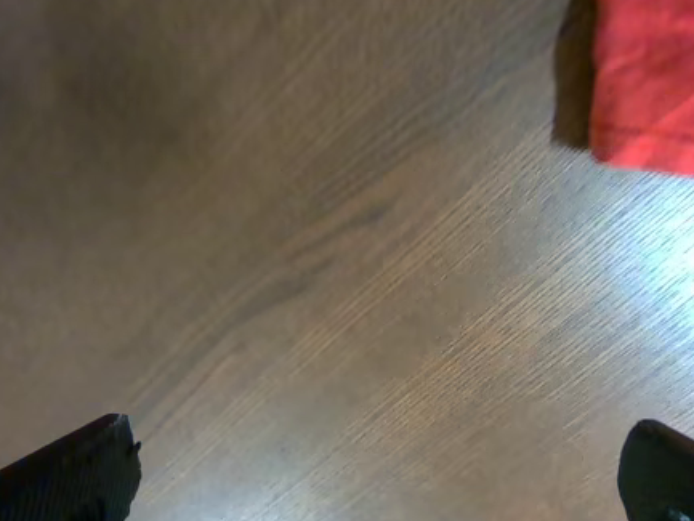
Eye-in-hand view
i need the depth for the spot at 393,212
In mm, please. approximately 234 mm
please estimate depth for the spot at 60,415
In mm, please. approximately 281 mm
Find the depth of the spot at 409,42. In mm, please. approximately 212 mm
